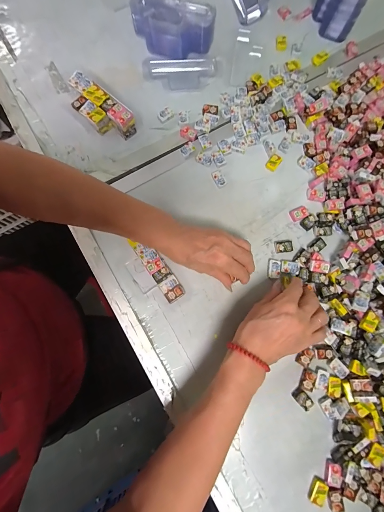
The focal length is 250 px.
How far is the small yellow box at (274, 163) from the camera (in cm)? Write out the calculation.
Edges: (278, 155), (268, 170)
Real size: about 3.0 cm
Apparent size = sqrt((278 - 268)^2 + (170 - 155)^2) = 18 px
Depth = focal length * real size / apparent size = 250 * 3.0 / 18 = 41.7 cm
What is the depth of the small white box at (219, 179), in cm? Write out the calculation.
Edges: (214, 171), (222, 186)
Real size: about 2.8 cm
Apparent size = sqrt((222 - 214)^2 + (186 - 171)^2) = 17 px
Depth = focal length * real size / apparent size = 250 * 2.8 / 17 = 41.2 cm
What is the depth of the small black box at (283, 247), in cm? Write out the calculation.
Edges: (274, 246), (293, 246)
Real size: about 2.9 cm
Apparent size = 293 - 274 = 19 px
Depth = focal length * real size / apparent size = 250 * 2.9 / 19 = 38.2 cm
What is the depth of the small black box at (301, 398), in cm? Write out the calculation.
Edges: (294, 389), (311, 408)
Real size: about 3.4 cm
Apparent size = sqrt((311 - 294)^2 + (408 - 389)^2) = 25 px
Depth = focal length * real size / apparent size = 250 * 3.4 / 25 = 34.0 cm
